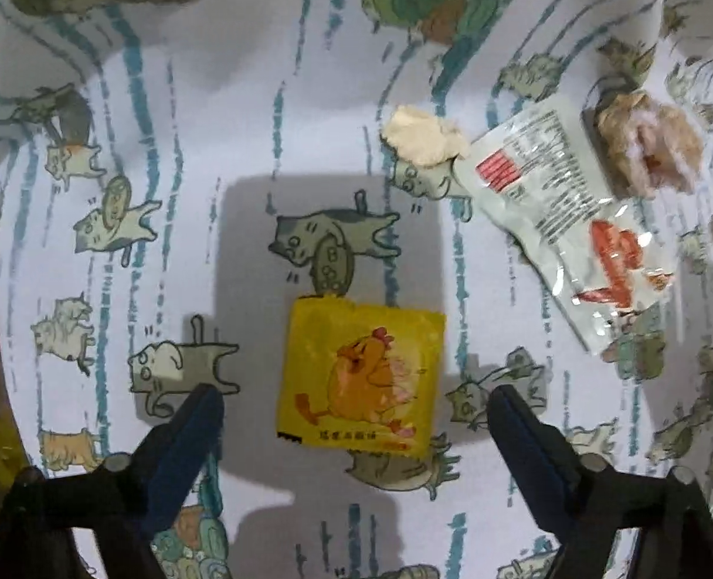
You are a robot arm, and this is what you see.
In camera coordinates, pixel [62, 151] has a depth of 12 cm.
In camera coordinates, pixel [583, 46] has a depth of 12 cm.
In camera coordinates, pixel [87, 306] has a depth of 13 cm.
